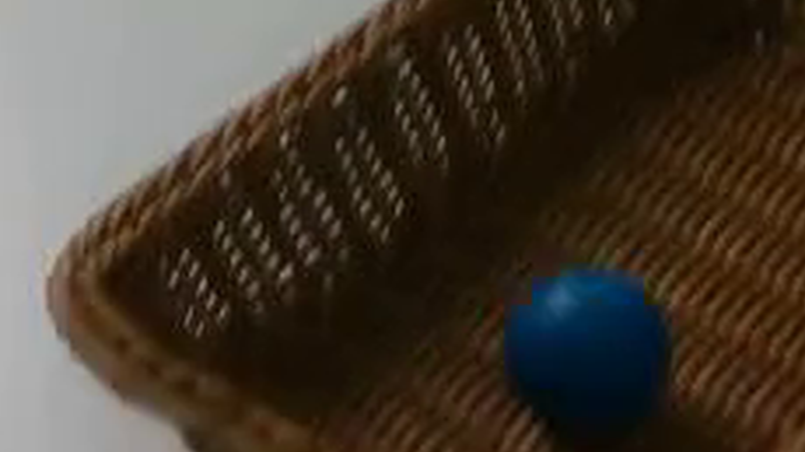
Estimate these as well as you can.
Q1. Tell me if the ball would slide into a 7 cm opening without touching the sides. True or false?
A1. true

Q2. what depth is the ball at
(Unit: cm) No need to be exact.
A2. around 54 cm

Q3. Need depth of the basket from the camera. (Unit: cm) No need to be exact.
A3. around 59 cm

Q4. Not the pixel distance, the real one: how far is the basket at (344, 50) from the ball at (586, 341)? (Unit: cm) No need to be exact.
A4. around 11 cm

